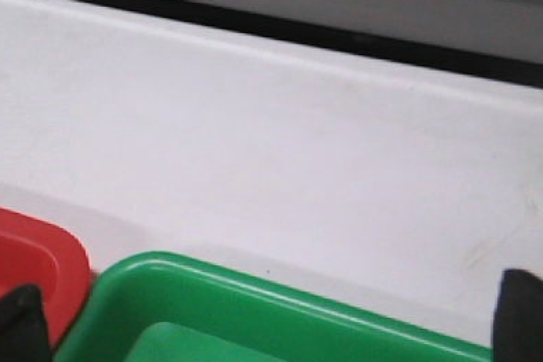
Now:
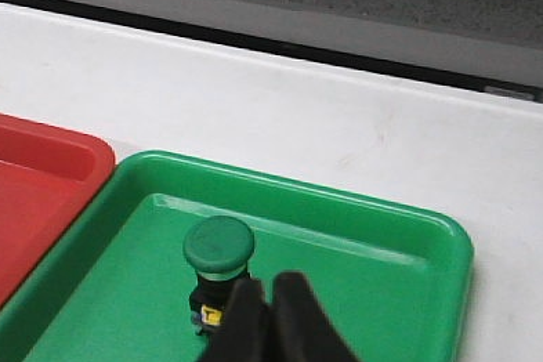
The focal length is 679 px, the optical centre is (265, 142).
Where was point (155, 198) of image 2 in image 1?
[160, 330]
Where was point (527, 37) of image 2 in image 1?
out of view
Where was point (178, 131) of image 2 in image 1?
[199, 195]
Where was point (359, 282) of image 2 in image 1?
out of view
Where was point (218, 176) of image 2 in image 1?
[268, 305]
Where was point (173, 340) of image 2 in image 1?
out of view
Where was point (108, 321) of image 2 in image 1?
out of view
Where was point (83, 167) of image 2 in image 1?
[41, 281]
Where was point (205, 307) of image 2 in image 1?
out of view
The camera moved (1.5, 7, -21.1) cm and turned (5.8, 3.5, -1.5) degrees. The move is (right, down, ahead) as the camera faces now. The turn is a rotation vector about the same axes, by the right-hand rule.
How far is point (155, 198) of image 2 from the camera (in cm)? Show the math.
In image 1: (160, 330)
Lens distortion: small
Without the rotation = (160, 330) rotated by (-5.8, -3.5, 1.5) degrees = (107, 406)
Shift in y = 406 − 198 = 208 px
Pixels from centre = 406 − 142 = 264 px
Depth = (focal length × move down − pixels from centre × move ahead) ÷ shift = (679 × 7 − 264 × (-21.1)) ÷ 208 = (4753 − (-5570.4)) ÷ 208 = 10323.4 ÷ 208 = 49.6 cm
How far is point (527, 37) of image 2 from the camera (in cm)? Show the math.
In image 1: out of view, so can't triangulate
Depth ≈ 52.8 cm
